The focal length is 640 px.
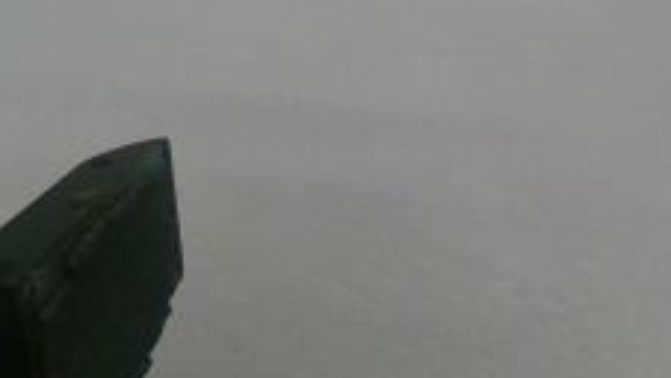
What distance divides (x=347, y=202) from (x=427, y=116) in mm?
38

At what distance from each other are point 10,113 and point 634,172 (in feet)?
0.547

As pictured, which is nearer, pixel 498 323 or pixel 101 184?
pixel 101 184

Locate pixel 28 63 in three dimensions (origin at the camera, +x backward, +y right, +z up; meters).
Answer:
(-0.175, -0.081, 0.034)

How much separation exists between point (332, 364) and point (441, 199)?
5.2 centimetres

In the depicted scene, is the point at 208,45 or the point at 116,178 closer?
the point at 116,178

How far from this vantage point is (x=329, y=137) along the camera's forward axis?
6.79 inches

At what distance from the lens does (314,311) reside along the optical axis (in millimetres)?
145

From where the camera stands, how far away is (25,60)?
6.91 inches

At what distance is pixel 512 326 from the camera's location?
0.147 metres

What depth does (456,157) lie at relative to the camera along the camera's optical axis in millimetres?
173

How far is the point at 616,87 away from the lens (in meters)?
0.195

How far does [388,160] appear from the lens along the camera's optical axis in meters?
0.170

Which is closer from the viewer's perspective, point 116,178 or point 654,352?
point 116,178

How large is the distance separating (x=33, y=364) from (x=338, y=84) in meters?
0.131

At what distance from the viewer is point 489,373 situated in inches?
5.54

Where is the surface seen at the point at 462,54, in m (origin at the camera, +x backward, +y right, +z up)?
(-0.195, 0.040, 0.042)

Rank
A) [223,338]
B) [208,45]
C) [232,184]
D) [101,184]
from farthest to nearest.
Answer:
1. [208,45]
2. [232,184]
3. [223,338]
4. [101,184]

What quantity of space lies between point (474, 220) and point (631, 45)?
0.314ft

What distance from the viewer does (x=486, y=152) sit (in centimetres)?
17.5

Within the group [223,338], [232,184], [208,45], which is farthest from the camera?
[208,45]

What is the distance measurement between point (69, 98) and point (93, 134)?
1.4 cm

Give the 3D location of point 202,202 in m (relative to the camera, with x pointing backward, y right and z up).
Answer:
(-0.157, -0.031, -0.003)
